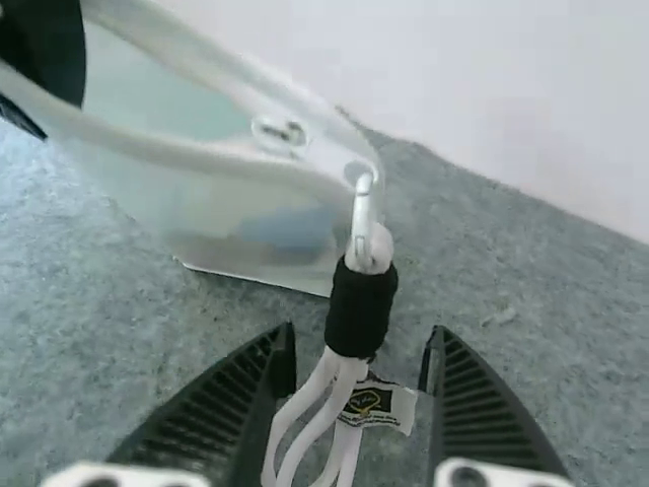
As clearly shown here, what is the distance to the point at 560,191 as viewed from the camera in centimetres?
38.9

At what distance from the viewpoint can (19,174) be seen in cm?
38.6

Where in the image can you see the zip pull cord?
(355,294)

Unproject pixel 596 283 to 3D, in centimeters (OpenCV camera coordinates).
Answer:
(18.4, 2.8, 32.2)

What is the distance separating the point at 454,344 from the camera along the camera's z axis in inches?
4.58

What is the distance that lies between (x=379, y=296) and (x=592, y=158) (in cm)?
31.6

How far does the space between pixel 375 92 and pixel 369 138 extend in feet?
0.152

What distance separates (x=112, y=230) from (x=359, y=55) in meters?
0.292

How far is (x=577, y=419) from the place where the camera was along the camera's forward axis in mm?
233

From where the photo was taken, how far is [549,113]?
1.214 feet

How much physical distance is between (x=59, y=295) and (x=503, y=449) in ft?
0.942

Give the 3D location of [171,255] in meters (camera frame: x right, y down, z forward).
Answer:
(-0.114, 0.008, 0.323)

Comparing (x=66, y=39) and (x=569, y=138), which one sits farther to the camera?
(x=569, y=138)

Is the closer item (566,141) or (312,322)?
(312,322)

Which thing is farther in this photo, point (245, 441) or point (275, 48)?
point (275, 48)

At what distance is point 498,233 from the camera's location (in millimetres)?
360

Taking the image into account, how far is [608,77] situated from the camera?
0.333 metres

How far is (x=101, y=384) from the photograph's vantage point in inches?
9.32
